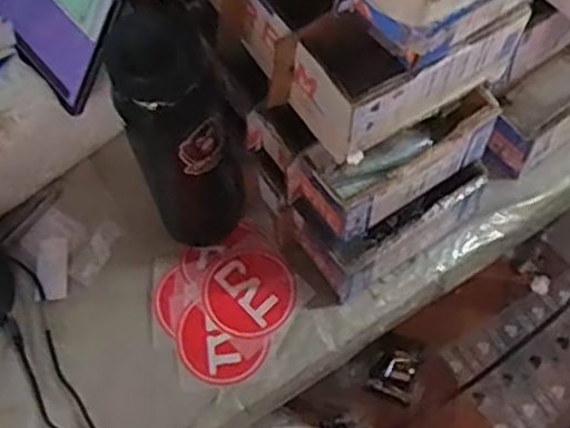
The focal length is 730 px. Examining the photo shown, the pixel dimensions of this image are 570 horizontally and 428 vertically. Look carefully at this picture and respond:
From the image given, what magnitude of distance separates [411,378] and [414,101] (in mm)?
1011

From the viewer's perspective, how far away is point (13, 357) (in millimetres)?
662

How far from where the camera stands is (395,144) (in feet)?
2.026

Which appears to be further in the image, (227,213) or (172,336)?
(227,213)

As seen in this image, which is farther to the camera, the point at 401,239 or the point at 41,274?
the point at 41,274

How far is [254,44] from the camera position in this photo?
0.569 meters

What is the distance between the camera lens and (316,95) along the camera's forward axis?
1.716 ft

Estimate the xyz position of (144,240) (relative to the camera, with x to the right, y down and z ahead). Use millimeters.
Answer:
(-135, 25, 699)

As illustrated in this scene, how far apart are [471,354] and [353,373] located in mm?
231

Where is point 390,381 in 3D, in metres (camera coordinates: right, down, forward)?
(0.202, 0.322, 1.440)

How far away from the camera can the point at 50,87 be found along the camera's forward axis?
67.8 cm

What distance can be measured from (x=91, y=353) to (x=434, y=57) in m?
0.395

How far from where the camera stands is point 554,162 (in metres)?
0.750

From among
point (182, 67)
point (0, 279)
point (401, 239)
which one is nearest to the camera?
point (182, 67)

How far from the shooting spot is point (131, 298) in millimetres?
676

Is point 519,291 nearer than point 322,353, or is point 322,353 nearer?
point 322,353

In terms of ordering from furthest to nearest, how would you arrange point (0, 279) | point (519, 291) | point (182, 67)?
point (519, 291) > point (0, 279) > point (182, 67)

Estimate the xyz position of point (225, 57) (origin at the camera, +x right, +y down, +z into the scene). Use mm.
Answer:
(-50, -132, 610)

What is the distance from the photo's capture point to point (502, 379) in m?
1.426

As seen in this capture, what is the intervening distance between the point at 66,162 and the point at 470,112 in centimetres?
39.0

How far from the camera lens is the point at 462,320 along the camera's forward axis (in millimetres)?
1459

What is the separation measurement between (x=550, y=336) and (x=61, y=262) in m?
1.050

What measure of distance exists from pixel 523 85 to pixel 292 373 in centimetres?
37.7
